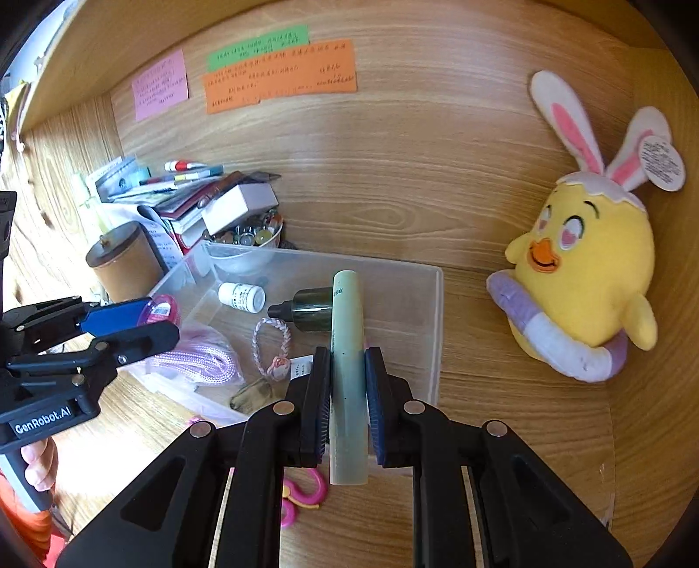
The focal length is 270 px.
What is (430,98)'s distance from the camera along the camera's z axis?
0.693 feet

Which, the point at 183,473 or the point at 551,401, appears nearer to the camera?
the point at 183,473

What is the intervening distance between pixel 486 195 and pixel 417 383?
21.4 centimetres

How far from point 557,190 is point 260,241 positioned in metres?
0.321

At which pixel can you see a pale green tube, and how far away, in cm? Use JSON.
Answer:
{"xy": [346, 349], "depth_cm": 11.9}

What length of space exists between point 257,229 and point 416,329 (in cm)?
22.0

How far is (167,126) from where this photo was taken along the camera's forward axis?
30.0 centimetres

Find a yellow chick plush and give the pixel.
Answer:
[586,271]

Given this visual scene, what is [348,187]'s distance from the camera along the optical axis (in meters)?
0.308

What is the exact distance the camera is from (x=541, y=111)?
0.167m

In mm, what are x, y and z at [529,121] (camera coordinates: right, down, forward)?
(188, -172, 185)

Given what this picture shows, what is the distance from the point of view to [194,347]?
0.189 meters

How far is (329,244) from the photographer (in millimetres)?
368

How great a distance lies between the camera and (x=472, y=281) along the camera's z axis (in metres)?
0.311

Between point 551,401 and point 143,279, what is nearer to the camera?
point 551,401

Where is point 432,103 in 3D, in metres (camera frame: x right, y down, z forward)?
(0.089, -0.188, 0.214)

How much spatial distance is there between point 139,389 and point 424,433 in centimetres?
29.8

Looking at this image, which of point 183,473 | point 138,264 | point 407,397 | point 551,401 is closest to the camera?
point 183,473

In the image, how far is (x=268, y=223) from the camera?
325 mm
